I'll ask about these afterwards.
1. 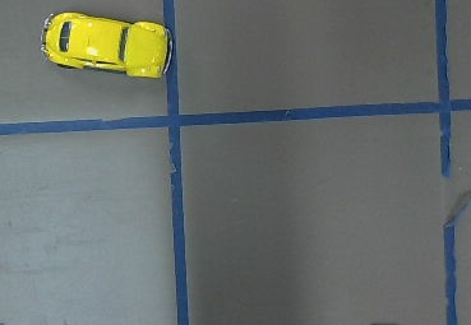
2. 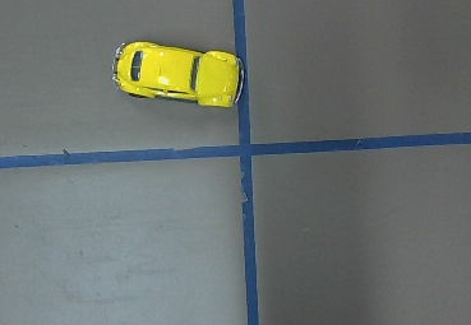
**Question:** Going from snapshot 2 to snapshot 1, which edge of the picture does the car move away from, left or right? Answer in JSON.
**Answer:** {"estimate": "right"}

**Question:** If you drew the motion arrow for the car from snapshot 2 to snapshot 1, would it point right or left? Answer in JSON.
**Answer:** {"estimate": "left"}

